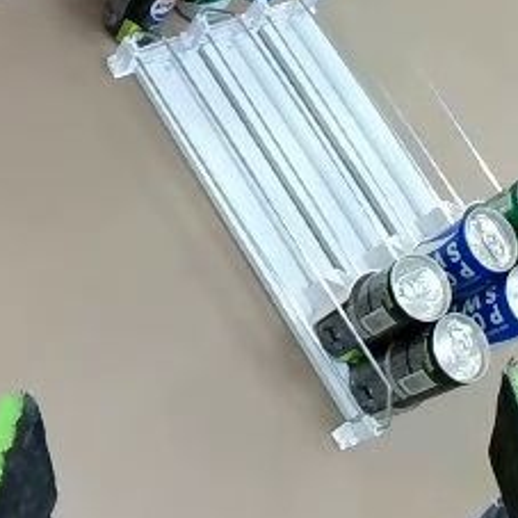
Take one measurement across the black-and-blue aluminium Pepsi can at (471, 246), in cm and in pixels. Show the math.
Actual size ≈ 5.2 cm
Edges: (454, 224), (495, 279)
Size in pixels = sqrt((495 - 454)^2 + (279 - 224)^2) = 69 px
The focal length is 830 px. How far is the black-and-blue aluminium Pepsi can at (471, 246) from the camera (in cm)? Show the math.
Distance from the camera = focal length * actual size / size in pixels = 830 * 5.2 / 69 = 62.6 cm
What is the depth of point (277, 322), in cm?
65.9
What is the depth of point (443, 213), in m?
0.761
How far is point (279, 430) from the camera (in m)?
0.619
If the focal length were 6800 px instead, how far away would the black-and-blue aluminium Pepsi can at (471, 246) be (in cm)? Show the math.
Distance from the camera = focal length * actual size / size in pixels = 6800 * 5.2 / 69 = 512.5 cm
